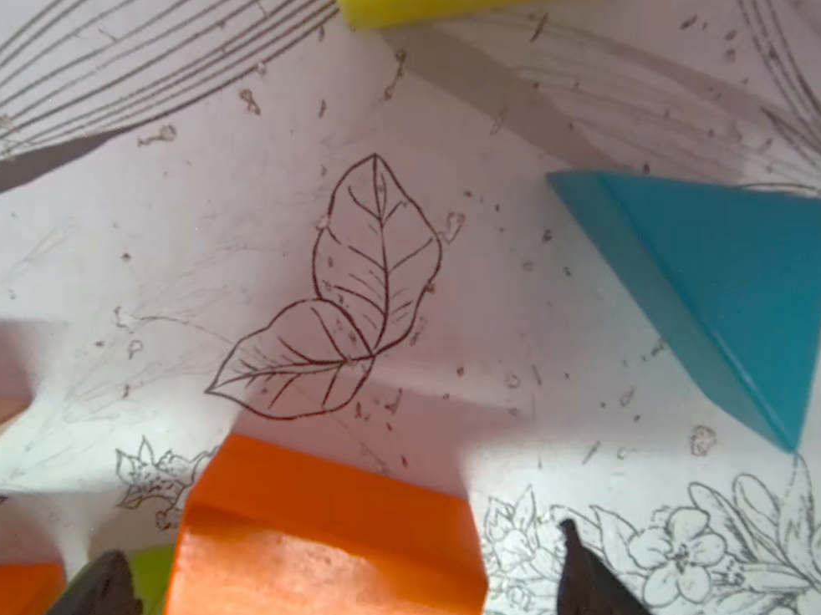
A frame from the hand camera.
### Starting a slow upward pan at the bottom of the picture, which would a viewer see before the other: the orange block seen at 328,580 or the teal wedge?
The orange block.

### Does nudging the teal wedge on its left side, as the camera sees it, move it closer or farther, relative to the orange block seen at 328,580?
Farther.

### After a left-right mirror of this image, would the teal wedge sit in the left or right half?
Left.

